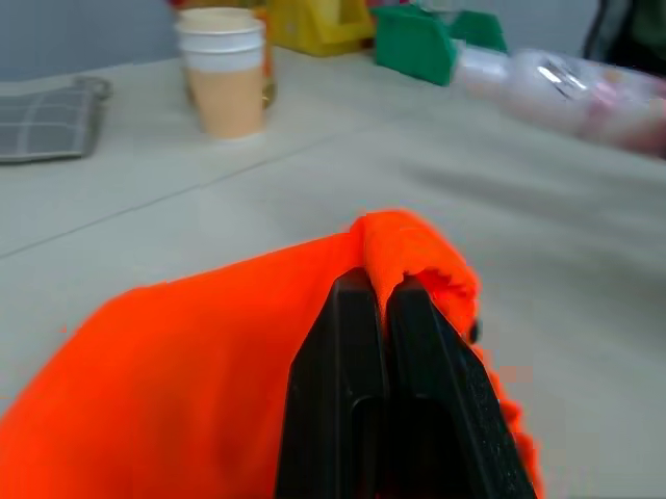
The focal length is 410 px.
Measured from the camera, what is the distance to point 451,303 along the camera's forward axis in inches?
3.97

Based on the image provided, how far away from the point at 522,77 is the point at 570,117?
0.034m

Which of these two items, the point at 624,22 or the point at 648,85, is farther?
the point at 624,22

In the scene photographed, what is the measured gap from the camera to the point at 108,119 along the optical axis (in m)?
0.428

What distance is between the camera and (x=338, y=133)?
16.19 inches

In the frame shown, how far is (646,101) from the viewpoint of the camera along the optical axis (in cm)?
20.7

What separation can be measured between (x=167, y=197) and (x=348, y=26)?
49.6 cm

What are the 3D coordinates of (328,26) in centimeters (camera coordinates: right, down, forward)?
(-0.7, -35.1, 63.8)

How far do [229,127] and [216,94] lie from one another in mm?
32

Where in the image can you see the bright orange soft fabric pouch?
(209,364)

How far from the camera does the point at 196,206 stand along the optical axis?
30.0 cm

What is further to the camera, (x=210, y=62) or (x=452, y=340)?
(x=210, y=62)

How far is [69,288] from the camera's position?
227mm

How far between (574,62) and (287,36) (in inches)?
22.15

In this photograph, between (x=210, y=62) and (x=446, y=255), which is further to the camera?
(x=210, y=62)

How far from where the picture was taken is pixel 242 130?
389 millimetres

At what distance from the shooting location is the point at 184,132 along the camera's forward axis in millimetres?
405

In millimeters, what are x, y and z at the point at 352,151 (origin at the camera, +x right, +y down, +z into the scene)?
(18, -92, 381)
